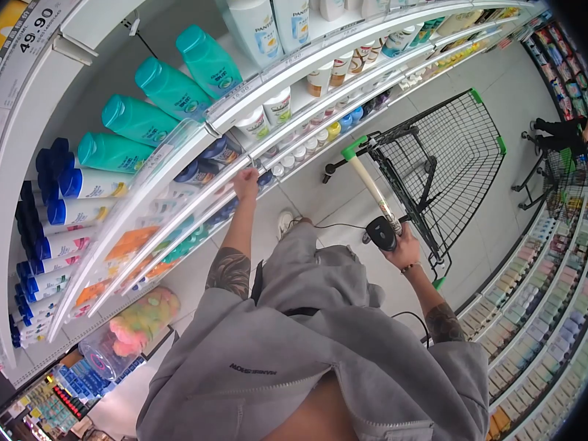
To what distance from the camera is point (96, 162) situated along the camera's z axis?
7.88 inches

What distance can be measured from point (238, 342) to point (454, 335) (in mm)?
419

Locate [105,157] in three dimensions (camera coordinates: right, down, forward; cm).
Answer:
(-24.0, -8.4, 20.9)

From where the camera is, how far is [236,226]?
493mm

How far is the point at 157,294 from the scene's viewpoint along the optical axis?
1419 millimetres

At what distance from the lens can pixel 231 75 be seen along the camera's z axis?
262mm

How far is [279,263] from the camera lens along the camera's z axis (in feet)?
2.030

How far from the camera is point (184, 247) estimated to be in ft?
4.021

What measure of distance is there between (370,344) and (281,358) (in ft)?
0.477

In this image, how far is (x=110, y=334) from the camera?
96.8 centimetres

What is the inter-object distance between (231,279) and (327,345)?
0.198m

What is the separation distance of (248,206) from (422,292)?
48.0 centimetres

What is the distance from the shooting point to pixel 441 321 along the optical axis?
0.382 meters

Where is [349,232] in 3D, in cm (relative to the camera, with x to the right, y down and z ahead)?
(35.0, 7.8, 141.8)

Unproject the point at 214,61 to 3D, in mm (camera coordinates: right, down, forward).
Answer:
(-90, -190, 209)

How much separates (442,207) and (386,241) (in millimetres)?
607

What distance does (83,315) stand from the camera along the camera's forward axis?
2.171 feet
